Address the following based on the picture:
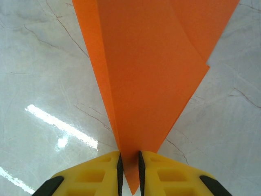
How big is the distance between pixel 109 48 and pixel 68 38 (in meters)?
0.026

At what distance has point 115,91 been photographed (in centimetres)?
9.8

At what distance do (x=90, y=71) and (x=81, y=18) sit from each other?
32 mm

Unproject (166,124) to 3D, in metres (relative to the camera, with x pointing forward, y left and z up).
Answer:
(0.099, -0.023, -0.016)

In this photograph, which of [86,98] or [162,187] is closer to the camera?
[162,187]

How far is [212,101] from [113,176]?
7.2 cm

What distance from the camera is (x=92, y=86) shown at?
0.327ft

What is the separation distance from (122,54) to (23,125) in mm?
80

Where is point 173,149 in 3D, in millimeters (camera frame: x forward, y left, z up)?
(100, -28, -32)

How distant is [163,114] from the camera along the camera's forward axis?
9.8 centimetres

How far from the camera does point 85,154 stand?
4.11 inches

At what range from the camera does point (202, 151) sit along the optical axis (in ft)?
0.326

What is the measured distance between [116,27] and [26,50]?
0.059 m

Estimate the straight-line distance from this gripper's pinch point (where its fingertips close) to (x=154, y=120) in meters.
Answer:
0.026

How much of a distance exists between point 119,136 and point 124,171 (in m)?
0.023

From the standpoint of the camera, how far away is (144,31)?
92mm

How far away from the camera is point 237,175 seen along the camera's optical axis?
9.9 centimetres

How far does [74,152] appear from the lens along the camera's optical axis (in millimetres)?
105

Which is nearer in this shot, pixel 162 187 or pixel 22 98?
pixel 162 187

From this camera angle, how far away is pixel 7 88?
4.07 inches

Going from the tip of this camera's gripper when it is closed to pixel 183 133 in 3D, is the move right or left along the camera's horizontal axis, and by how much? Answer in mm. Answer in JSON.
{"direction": "right", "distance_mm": 32}

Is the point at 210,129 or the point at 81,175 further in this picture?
the point at 210,129

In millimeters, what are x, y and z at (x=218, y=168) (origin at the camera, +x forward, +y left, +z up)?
(100, -56, -44)

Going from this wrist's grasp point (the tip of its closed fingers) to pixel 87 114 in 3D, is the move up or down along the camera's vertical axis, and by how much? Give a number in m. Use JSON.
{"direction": "up", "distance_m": 0.025}

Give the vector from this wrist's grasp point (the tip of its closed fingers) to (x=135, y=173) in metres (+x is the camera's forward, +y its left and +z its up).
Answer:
(0.009, -0.003, -0.013)
